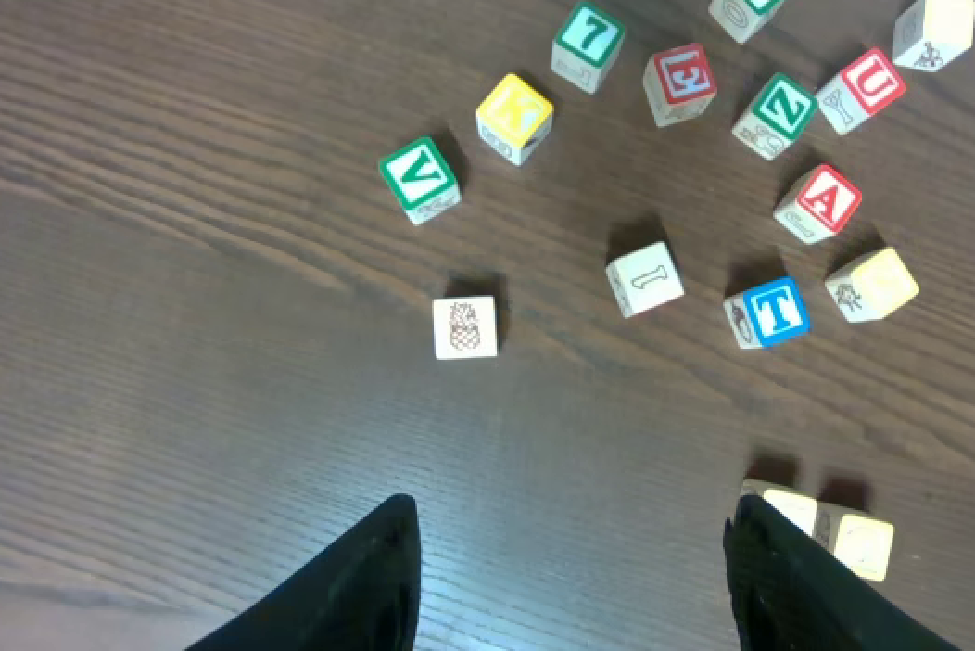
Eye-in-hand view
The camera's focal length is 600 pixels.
object width the yellow-topped cube near (514, 114) = 3.5 cm
